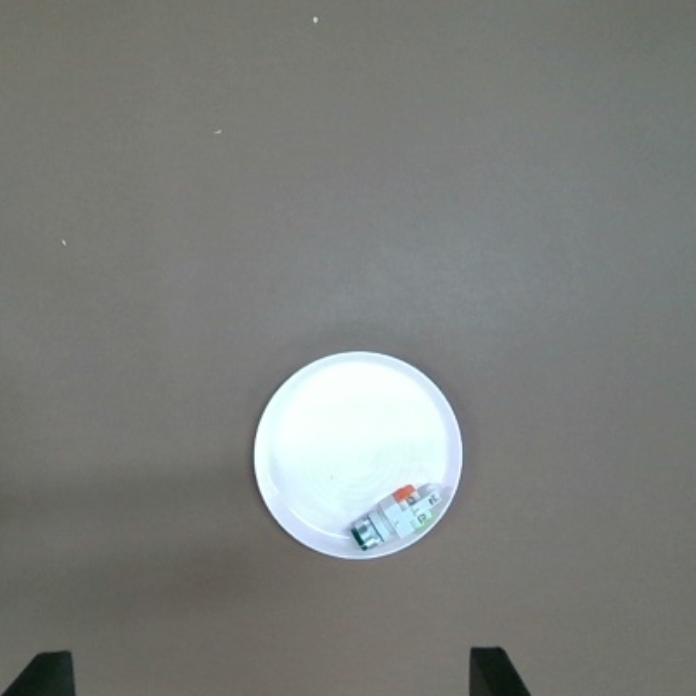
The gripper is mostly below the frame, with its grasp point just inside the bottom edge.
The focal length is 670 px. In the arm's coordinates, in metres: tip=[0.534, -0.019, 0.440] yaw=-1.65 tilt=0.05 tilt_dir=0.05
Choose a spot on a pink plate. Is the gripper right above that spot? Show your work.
Pink plate: at (331, 435)
Spot straight below the gripper: (304, 452)
Offset right in the image ≈ 0.025 m
Offset up in the image ≈ 0.015 m
Image right, in the arm's axes = (cos(yaw), sin(yaw)) = (cos(-1.65), sin(-1.65)) = (-0.079, -0.997)
Image up, in the arm's axes = (-sin(yaw), cos(yaw)) = (0.997, -0.079)
Move = offset right × image right + offset up × image up = 0.025 × (-0.079, -0.997) + 0.015 × (0.997, -0.079) = (0.013, -0.026) m
Target = tip + move = (0.534, -0.019) + (0.013, -0.026) = (0.547, -0.045) m
Length of the move = √(0.013² + (-0.026)²) = 0.029 m
Lined up (within 0.02 m)? 0.029 ≥ 0.02, so no
